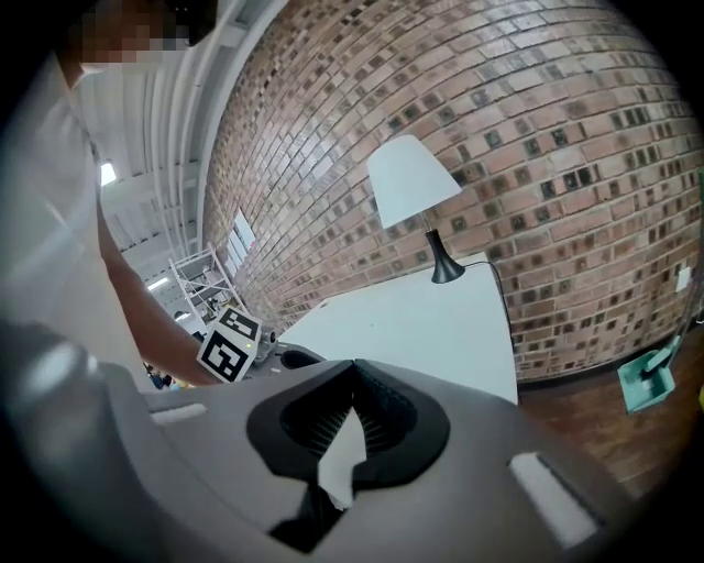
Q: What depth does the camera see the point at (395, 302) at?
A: The camera is 45.6 centimeters from the point at (395, 302).
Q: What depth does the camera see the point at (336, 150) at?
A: The camera is 52.7 centimeters from the point at (336, 150).
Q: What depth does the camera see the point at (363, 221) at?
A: The camera is 61.2 centimeters from the point at (363, 221).
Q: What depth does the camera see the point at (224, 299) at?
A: The camera is 212.8 centimeters from the point at (224, 299).
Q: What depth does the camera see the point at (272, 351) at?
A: The camera is 21.8 centimeters from the point at (272, 351).
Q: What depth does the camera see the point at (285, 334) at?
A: The camera is 70.2 centimeters from the point at (285, 334).
